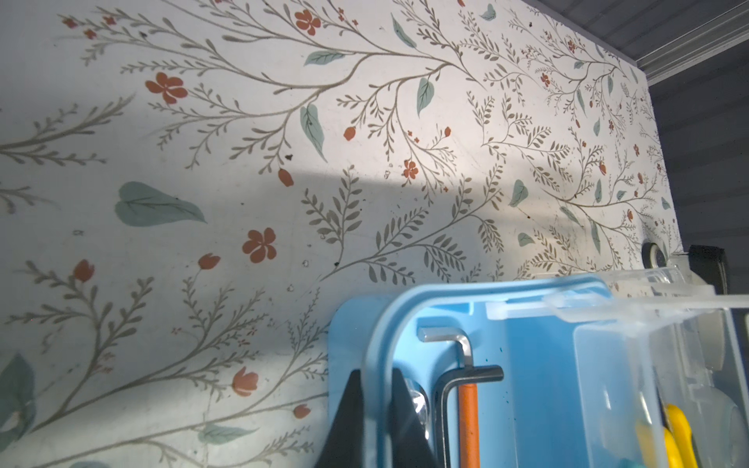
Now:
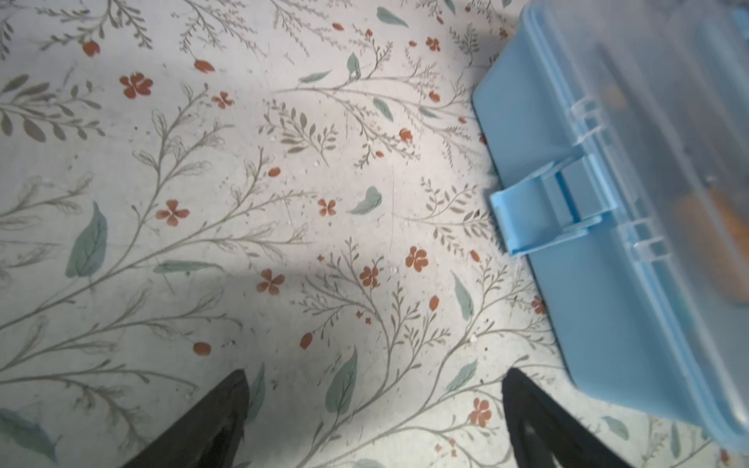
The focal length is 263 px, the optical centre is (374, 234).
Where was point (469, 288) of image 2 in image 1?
out of view
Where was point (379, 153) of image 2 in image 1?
out of view
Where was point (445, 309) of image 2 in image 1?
out of view
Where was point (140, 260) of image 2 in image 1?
out of view
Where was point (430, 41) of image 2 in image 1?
[254, 240]
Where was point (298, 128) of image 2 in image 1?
out of view
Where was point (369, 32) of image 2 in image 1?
[83, 270]
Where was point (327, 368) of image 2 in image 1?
out of view
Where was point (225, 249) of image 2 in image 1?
out of view
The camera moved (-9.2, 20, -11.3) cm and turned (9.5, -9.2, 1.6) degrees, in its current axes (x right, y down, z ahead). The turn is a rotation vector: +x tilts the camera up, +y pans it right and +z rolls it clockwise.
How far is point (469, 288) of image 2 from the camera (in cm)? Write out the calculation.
Match in image 1: out of view, so can't triangulate
Estimated depth ≈ 18.6 cm
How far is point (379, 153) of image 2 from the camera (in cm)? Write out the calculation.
Match in image 1: out of view, so can't triangulate
Estimated depth ≈ 19.6 cm
